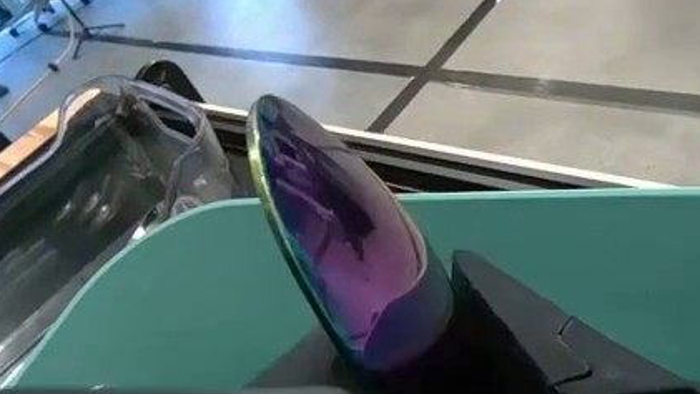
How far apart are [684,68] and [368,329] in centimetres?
174.6

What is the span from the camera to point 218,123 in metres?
0.462

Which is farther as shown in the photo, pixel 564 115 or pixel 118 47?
pixel 118 47

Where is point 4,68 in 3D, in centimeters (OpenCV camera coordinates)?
(-233.7, -87.1, 377.9)

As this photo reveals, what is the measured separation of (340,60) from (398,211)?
2.214 metres

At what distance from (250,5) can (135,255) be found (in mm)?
3047

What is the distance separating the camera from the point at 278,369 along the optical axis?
0.206 ft

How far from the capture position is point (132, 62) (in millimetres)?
3047

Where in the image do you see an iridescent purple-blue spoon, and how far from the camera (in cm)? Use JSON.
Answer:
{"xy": [345, 253], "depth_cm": 7.3}

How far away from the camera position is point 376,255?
7.5 centimetres

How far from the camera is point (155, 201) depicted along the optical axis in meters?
0.429

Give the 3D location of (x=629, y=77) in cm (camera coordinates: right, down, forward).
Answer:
(82.9, -35.5, 153.2)

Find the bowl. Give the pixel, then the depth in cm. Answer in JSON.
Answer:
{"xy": [399, 326], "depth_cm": 7.2}

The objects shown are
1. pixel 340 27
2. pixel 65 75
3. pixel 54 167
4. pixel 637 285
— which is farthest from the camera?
pixel 65 75

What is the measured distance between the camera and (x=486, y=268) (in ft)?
0.306

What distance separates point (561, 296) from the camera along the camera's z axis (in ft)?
0.567

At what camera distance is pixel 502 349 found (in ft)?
0.240

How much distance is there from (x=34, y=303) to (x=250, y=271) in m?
0.274

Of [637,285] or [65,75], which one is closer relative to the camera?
[637,285]
